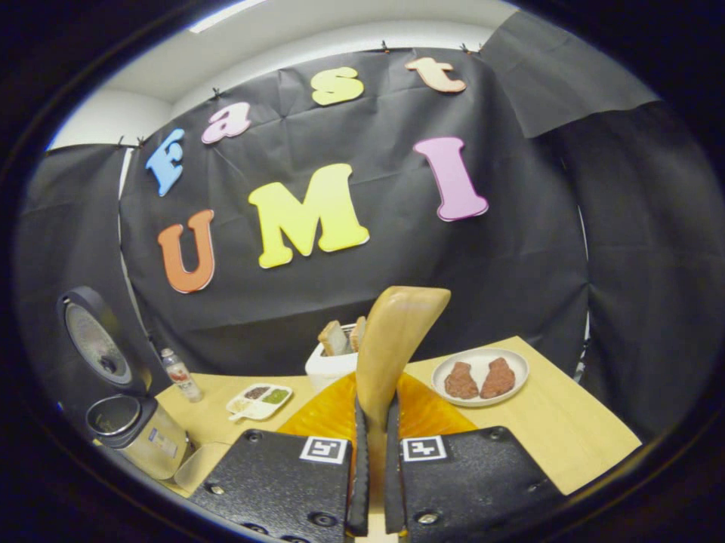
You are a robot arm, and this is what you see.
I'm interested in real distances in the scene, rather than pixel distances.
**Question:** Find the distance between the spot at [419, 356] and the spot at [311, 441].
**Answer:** 75.8 centimeters

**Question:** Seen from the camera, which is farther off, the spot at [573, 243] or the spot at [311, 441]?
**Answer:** the spot at [573, 243]

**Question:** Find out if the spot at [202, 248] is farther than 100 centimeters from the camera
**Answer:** nope

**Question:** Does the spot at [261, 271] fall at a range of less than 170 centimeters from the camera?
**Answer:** yep

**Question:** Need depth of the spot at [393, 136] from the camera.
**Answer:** 70.1 centimeters

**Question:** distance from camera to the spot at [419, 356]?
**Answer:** 74.5 centimeters

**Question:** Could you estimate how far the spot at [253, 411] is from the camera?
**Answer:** 45.0 centimeters

